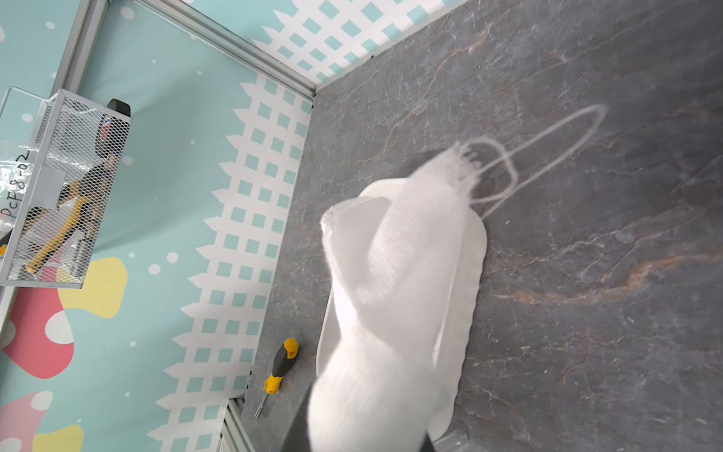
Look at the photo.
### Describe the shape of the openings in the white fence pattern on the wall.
The openings in the fence pattern are roughly square.

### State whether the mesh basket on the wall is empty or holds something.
The mesh basket is holding several tools.

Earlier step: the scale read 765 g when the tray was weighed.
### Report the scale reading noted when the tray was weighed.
The scale read 765 g.

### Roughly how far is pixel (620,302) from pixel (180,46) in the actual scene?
Estimated: 78.1 cm.

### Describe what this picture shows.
A bunched-up white fabric item with a thin loop is held up close over a white tray on a dark marbled surface, with a yellow-and-black screwdriver nearby and a mesh basket of tools against a patterned wall.

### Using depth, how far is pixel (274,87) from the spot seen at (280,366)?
I'd say 58.9 cm.

